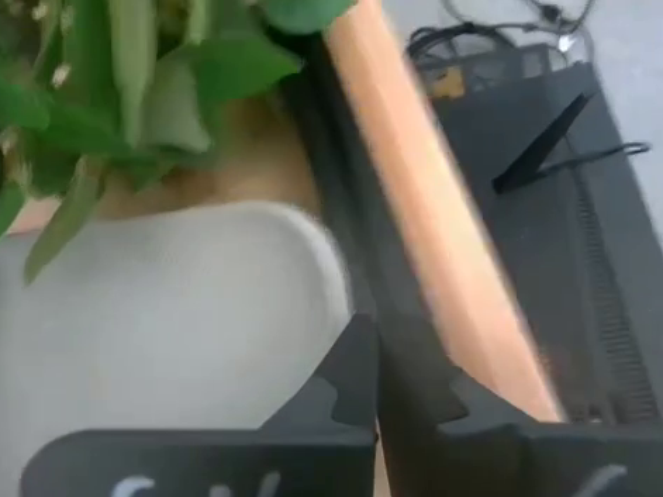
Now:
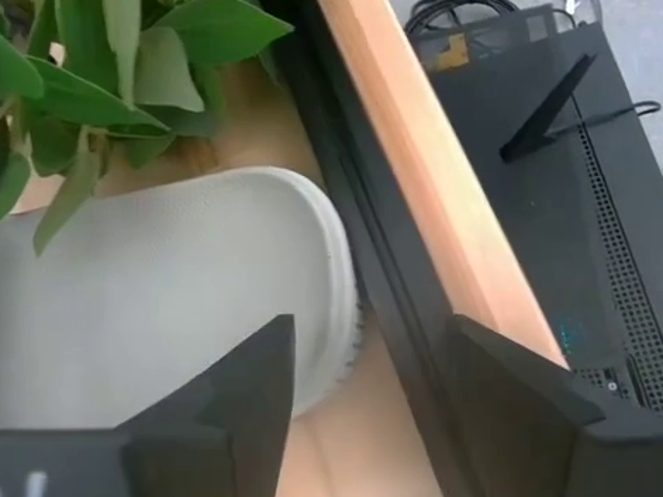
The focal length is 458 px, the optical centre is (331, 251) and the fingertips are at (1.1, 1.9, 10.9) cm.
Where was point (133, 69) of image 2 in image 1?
[139, 108]
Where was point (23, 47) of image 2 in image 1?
[28, 73]
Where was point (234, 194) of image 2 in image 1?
[231, 227]
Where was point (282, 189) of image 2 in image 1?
[280, 225]
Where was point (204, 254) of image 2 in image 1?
[196, 286]
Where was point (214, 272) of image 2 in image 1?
[206, 305]
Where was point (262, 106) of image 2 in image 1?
[265, 138]
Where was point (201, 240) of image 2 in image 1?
[194, 271]
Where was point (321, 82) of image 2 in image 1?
[324, 113]
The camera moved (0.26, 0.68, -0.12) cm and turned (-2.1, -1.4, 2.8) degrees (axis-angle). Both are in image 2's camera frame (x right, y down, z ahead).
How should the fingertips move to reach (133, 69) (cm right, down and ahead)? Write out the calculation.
In image 1: (139, 108)
Lens distortion: small
Corrected for the turn = (139, 108) rotated by (2.1, 1.4, -2.8) degrees = (143, 100)
Parallax in y = 100 - 69 = 31 px
Pixels from centre = 100 - 251 = -151 px
Depth = (focal length * move down - pixels from centre * move ahead) / parallax = (458 * 0.68 - (-151) * (-0.12)) / 31 = (311.44 - 18.12) / 31 = 293.32 / 31 = 9.5 cm
Right of the camera = (x - centre x) * depth / focal length = (133 - 331) * 9.5 / 458 = -4.1 cm
Down from the camera = (y - centre y) * depth / focal length = (69 - 251) * 9.5 / 458 = -3.8 cm
From the fingertips = (right, down, depth) - fingertips = (-4.1, -3.8, 9.5) - (1.1, 1.9, 10.9) = (-5.2, -5.7, -1.4) cm
Would the fingertips close on that exact spot? no
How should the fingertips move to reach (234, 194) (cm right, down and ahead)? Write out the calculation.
In image 1: (231, 227)
Lens distortion: small
Corrected for the turn = (231, 227) rotated by (2.1, 1.4, -2.8) degrees = (241, 215)
Parallax in y = 215 - 194 = 21 px
Pixels from centre = 215 - 251 = -36 px
Depth = (focal length * move down - pixels from centre * move ahead) / parallax = (458 * 0.68 - (-36) * (-0.12)) / 21 = (311.44 - 4.32) / 21 = 307.12 / 21 = 14.6 cm
Right of the camera = (x - centre x) * depth / focal length = (234 - 331) * 14.6 / 458 = -3.1 cm
Down from the camera = (y - centre y) * depth / focal length = (194 - 251) * 14.6 / 458 = -1.8 cm
From the fingertips = (right, down, depth) - fingertips = (-3.1, -1.8, 14.6) - (1.1, 1.9, 10.9) = (-4.2, -3.7, 3.7) cm
Would the fingertips close on that exact spot? no
